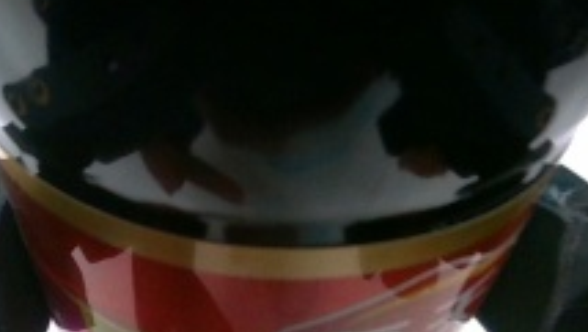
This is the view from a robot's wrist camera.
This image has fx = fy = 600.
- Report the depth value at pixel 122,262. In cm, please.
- 5.9 centimetres.
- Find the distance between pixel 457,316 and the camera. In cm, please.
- 7.6 centimetres.
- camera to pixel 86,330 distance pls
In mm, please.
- 71 millimetres.
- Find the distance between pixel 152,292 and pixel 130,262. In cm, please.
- 0.5 centimetres.
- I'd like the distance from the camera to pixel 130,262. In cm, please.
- 5.8 centimetres.
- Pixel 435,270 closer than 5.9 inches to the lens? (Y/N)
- Y.
